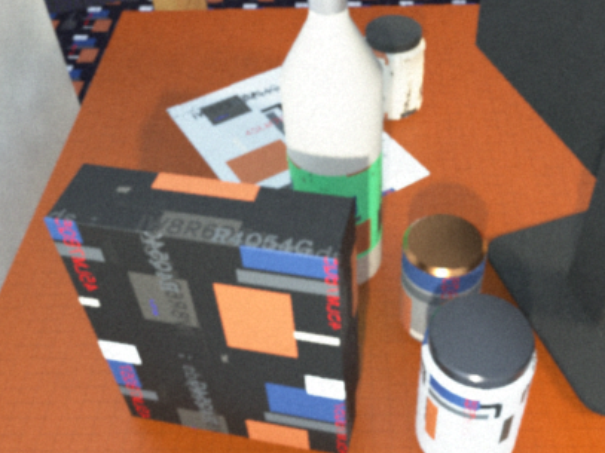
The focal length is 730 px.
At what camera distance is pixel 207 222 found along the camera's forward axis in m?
0.47

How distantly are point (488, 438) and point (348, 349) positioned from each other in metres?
0.13

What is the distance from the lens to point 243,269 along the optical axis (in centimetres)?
46.8

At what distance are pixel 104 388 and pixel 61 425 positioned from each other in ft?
0.15

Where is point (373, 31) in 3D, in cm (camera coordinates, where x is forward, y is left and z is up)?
(86.3, -8.6, 23.5)

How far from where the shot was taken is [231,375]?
1.864 ft

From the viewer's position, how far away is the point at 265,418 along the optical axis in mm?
605

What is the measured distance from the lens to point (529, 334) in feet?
1.71

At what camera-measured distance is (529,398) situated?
64.3cm

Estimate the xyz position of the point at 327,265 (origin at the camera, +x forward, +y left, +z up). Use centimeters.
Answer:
(44.4, -1.6, -2.3)

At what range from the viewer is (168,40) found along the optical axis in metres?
1.09

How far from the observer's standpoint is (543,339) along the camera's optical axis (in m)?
0.68

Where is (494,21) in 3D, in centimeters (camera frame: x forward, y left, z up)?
(76.5, -20.7, 22.1)

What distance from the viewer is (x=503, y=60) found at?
0.77 meters
